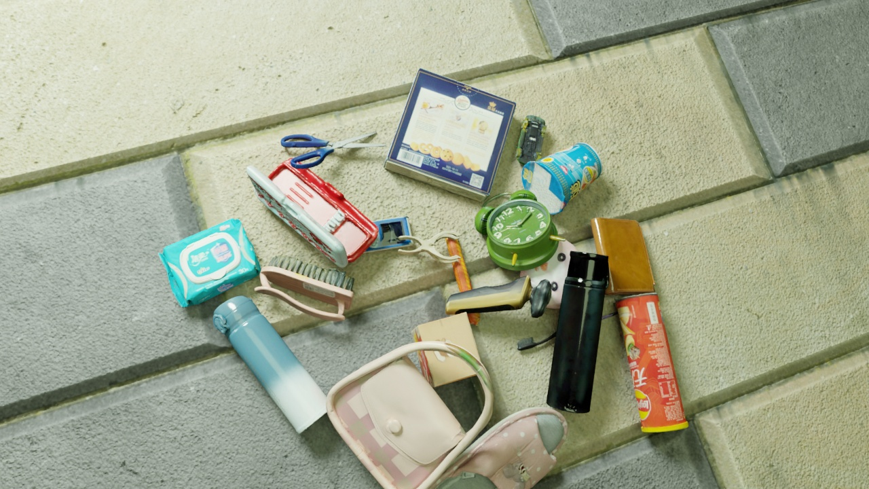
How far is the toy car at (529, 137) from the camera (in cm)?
107.8
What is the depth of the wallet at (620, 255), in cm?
104.7
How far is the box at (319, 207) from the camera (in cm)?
94.8
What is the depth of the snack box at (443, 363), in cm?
94.3
